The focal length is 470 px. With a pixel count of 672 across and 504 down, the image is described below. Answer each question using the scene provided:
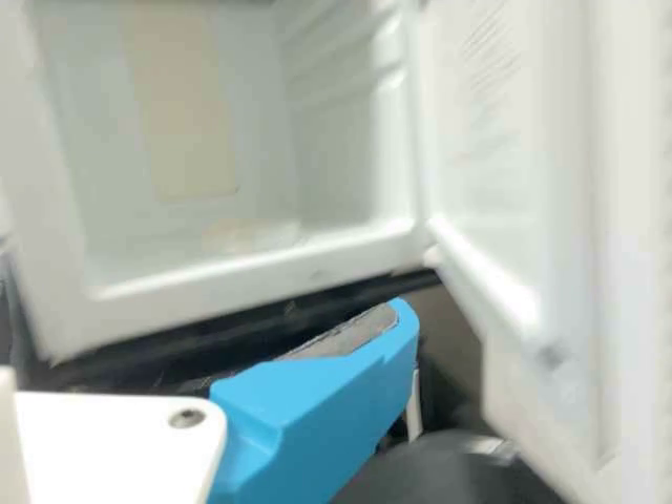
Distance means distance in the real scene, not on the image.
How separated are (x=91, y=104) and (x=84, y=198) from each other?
0.112 m

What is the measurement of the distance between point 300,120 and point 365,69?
172 millimetres

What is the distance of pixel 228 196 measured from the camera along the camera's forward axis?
2.049 ft

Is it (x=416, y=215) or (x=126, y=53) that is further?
(x=126, y=53)

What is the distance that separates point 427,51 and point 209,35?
0.329m

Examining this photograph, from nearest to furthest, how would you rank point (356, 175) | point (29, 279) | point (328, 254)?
point (29, 279) → point (328, 254) → point (356, 175)

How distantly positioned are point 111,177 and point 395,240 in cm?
37.3

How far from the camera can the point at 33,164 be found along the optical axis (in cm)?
29.1

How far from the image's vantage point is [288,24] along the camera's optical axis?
597 mm

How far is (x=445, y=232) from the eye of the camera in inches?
15.14

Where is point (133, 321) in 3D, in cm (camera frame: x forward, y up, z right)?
(32.6, -4.8, -13.9)

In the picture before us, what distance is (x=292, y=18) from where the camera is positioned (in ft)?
1.931

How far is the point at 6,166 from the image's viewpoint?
285 millimetres

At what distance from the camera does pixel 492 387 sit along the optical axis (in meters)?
0.453

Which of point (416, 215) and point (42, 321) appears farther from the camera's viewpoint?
point (416, 215)

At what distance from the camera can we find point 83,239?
0.312m

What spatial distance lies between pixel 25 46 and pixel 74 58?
313mm

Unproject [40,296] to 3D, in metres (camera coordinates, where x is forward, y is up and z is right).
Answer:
(0.302, -0.029, -0.187)

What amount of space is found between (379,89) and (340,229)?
0.136m

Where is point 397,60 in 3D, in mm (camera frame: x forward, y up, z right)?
(405, 163, 52)

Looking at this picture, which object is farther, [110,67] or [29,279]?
[110,67]

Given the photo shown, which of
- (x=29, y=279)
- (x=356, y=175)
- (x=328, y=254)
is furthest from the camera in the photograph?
(x=356, y=175)

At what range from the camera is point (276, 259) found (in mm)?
369
